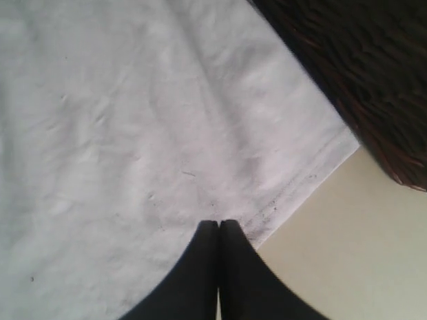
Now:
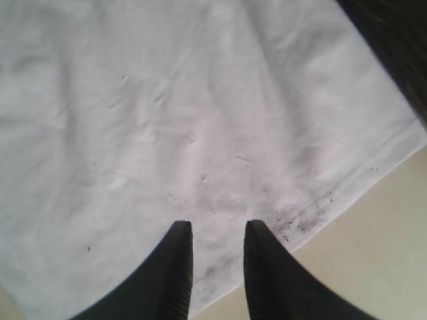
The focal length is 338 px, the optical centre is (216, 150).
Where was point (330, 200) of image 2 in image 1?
[274, 209]
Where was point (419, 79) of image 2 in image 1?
[344, 90]
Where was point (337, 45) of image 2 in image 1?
[271, 60]
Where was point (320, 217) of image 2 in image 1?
[266, 225]
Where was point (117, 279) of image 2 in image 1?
[64, 307]
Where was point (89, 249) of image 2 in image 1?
[32, 279]
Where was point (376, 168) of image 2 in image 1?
[314, 175]
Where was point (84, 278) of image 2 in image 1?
[29, 309]
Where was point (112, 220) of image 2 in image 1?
[56, 246]
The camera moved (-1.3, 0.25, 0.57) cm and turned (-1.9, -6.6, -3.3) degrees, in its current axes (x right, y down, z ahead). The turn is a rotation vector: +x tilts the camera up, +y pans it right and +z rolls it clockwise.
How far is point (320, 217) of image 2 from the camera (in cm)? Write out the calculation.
Same point in image 1: (266, 225)
Lens distortion: small
Without the rotation = (266, 225) rotated by (1.9, 6.6, 3.3) degrees = (302, 219)
Shift in x = 302 − 320 = -18 px
Pixels from centre = 302 − 216 = 86 px
Depth = (focal length × move right − pixels from centre × move ahead) ÷ shift = (338 × (-1.3) − 86 × 0.57) ÷ (-18) = (-439.4 − 49.02) ÷ (-18) = -488.42 ÷ (-18) = 27.1 cm
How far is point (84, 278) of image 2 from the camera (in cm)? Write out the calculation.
Same point in image 1: (29, 309)
Lens distortion: small
Without the rotation = (29, 309) rotated by (1.9, 6.6, 3.3) degrees = (71, 278)
Shift in x = 71 − 84 = -13 px
Pixels from centre = 71 − 216 = -145 px
Depth = (focal length × move right − pixels from centre × move ahead) ÷ shift = (338 × (-1.3) − (-145) × 0.57) ÷ (-13) = (-439.4 − (-82.65)) ÷ (-13) = -356.75 ÷ (-13) = 27.4 cm
